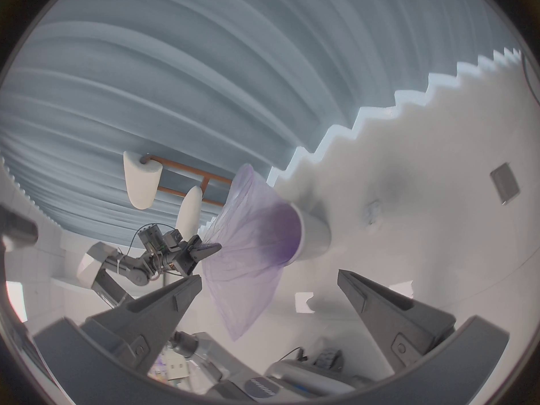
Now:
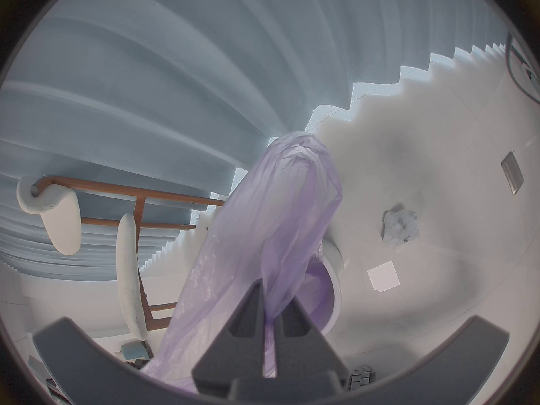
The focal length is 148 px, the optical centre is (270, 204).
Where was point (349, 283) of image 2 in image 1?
[332, 255]
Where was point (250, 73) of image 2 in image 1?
[277, 113]
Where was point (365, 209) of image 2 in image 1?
[351, 202]
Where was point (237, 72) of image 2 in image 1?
[269, 114]
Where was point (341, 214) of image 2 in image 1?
[335, 204]
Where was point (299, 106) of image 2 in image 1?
[314, 128]
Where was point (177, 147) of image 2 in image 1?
[233, 149]
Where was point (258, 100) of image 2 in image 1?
[282, 127]
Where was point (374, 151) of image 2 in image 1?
[365, 161]
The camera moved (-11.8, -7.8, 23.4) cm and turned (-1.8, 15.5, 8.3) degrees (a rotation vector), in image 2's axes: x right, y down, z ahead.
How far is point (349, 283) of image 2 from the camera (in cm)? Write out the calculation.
In image 1: (332, 255)
Lens distortion: too large to triangulate
Estimated depth: about 38.3 cm
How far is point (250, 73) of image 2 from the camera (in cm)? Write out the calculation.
In image 1: (277, 113)
Lens distortion: too large to triangulate
Estimated depth: about 24.5 cm
